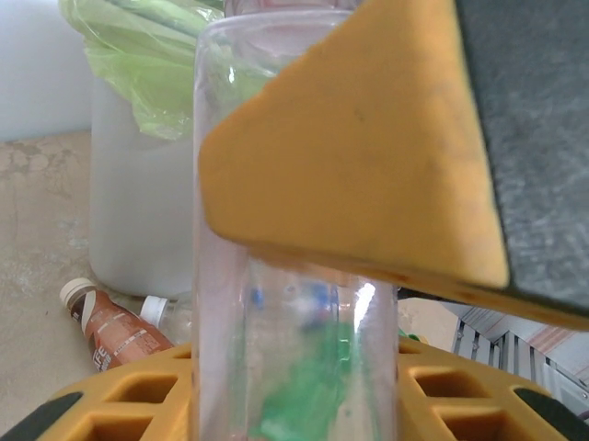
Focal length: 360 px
what depth is the brown bottle at pixel [115, 325] at
[a] 17.1 cm [b] 32.5 cm
b
what depth is the spot at [50, 365] at
[a] 32.3 cm [b] 67.2 cm
a
what depth is the spot at [28, 268] at
[a] 38.7 cm [b] 109.2 cm [c] 65.0 cm
a
what depth is the spot at [221, 247] at
[a] 6.1 cm [b] 11.1 cm [c] 3.4 cm
a
what depth is the spot at [127, 273] at
[a] 17.8 cm [b] 25.7 cm [c] 37.1 cm
c
what depth is the spot at [451, 350] at
[a] 93.1 cm [b] 150.6 cm [c] 57.6 cm [d] 243.6 cm
c
